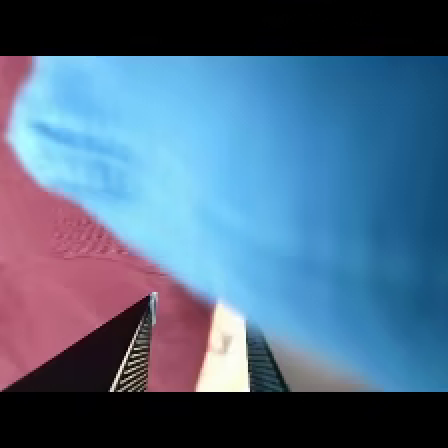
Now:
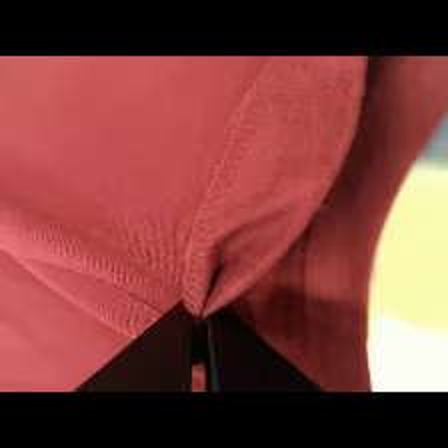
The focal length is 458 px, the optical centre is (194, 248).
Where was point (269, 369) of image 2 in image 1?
on the gripper
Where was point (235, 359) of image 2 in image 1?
on the gripper
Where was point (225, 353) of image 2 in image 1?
on the gripper
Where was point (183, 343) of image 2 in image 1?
on the gripper
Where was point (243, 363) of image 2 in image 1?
on the gripper
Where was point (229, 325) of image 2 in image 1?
on the gripper
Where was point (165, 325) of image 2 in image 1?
on the gripper
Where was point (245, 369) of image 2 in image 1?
on the gripper
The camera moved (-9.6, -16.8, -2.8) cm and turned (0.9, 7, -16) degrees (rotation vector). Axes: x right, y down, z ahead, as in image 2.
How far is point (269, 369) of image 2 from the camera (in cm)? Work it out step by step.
Match in image 1: it moves with the camera, so can't triangulate
Depth by eye ≈ 13.2 cm
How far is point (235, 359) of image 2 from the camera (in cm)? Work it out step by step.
Match in image 1: it moves with the camera, so can't triangulate
Depth by eye ≈ 13.9 cm
